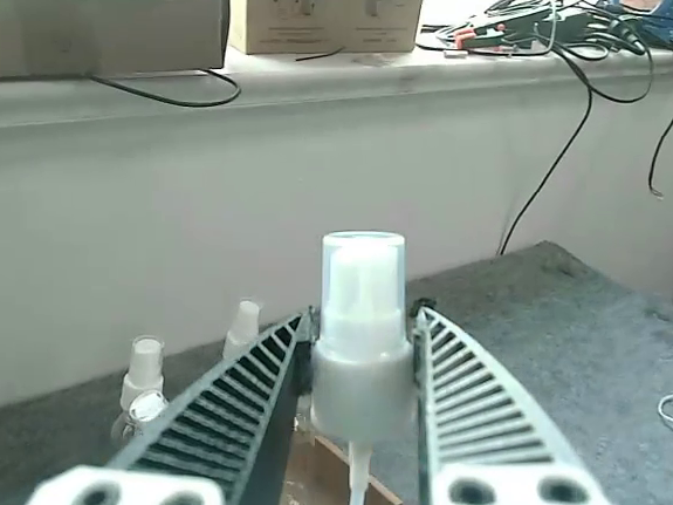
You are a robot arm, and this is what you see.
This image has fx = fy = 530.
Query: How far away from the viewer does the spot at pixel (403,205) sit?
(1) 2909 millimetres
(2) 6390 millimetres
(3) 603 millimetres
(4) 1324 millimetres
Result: 3
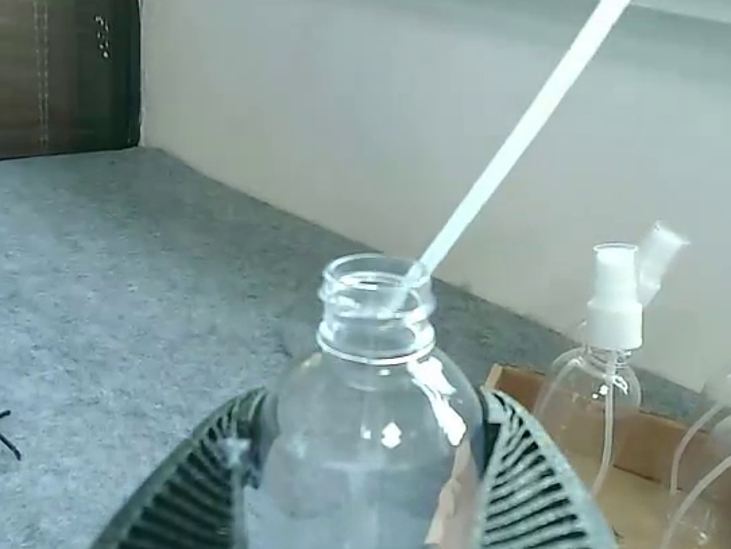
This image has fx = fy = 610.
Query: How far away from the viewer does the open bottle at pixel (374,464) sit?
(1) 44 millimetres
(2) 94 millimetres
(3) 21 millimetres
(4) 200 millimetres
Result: 2
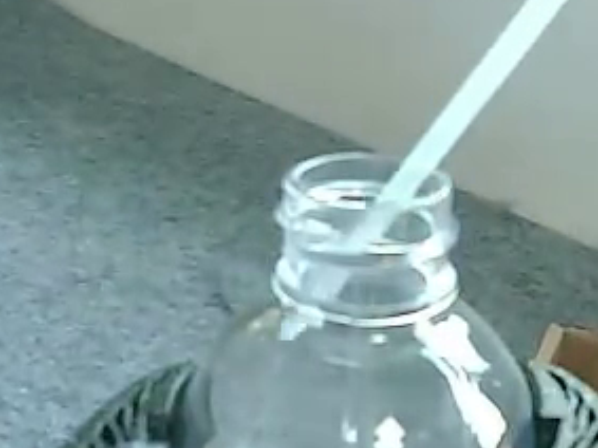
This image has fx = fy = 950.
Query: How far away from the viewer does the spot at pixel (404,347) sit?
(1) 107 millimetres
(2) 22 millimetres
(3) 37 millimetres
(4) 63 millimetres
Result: 1
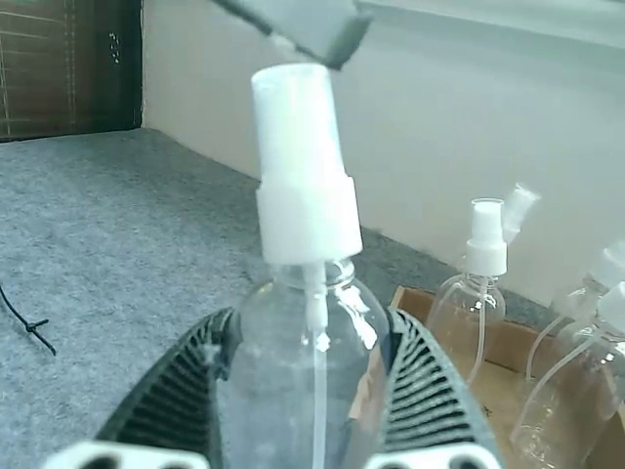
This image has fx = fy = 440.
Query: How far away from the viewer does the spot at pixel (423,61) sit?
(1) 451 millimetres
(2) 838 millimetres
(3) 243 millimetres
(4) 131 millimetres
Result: 1
